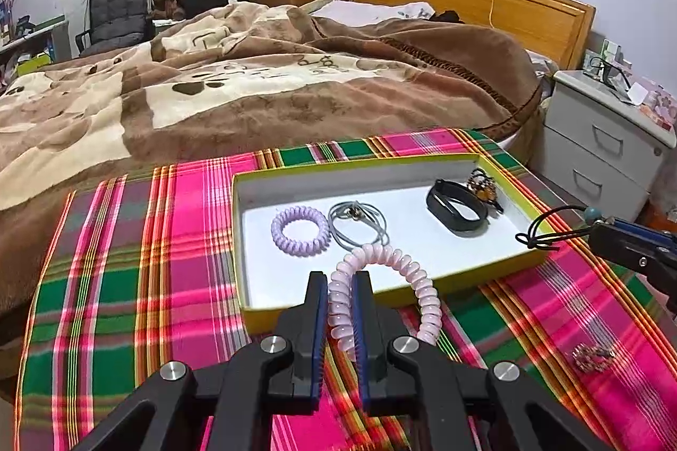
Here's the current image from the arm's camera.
For my lab report, what is the width of the purple coil (m)? Reply in plain English. Answer: In reality, the purple coil is 0.051 m wide.
How far into the scene is the purple coil, counting from the camera (m)? Reply in plain English. Answer: Seen from the camera, the purple coil lies at a depth of 0.265 m.
